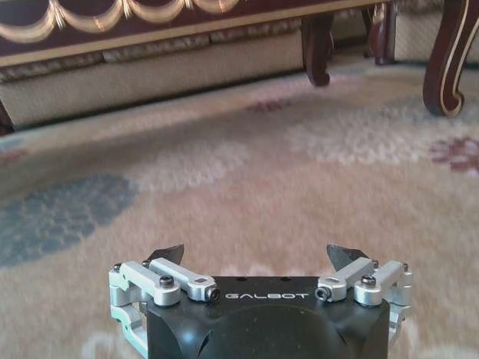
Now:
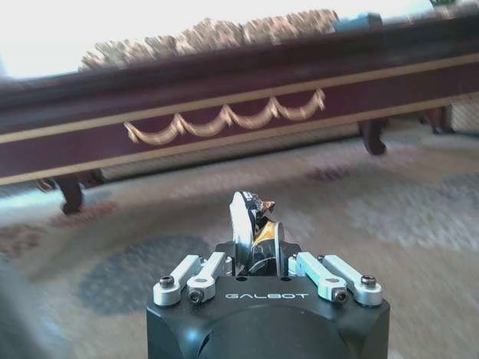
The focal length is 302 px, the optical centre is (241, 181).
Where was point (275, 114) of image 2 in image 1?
[188, 5]
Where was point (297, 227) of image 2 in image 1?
[231, 156]
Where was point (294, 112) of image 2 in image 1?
[212, 3]
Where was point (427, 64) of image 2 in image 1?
out of view
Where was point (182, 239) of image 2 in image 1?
[98, 179]
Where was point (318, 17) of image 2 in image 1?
out of view
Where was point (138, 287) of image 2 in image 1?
[35, 235]
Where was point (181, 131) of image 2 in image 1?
[60, 23]
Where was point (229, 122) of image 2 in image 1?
[126, 12]
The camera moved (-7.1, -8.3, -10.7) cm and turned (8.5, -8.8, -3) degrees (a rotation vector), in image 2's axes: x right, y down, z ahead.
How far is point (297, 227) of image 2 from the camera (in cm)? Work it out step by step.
Match in image 1: (231, 156)
Lens distortion: small
With the camera's turn undone = (231, 156) rotated by (-8.5, 8.8, 3) degrees = (278, 202)
Disparity in y = 202 − 227 = -25 px
Pixels from centre = 202 − 181 = 21 px
Depth = (focal length × move down − pixels from centre × move ahead) / disparity = (302 × (-8.3) − 21 × (-10.7)) / (-25) = (-2506.6 − (-224.7)) / (-25) = -2281.9 / (-25) = 91.3 cm
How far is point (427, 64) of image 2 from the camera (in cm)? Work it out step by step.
Match in image 1: out of view, so can't triangulate
Depth by eye ≈ 69.7 cm
